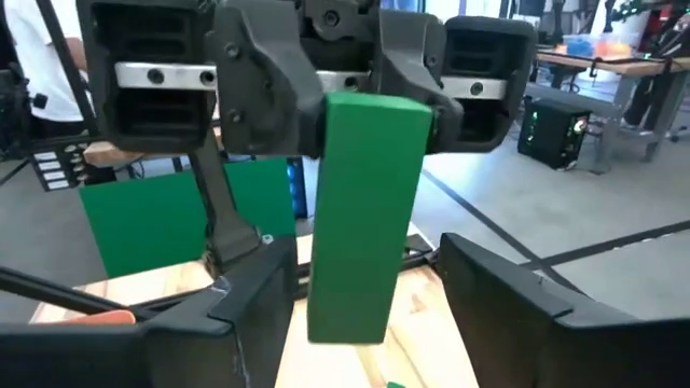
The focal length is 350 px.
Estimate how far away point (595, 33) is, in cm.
295.3
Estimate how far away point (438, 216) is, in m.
2.43
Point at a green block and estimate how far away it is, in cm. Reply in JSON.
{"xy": [362, 216], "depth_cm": 9.2}
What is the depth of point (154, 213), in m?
1.43
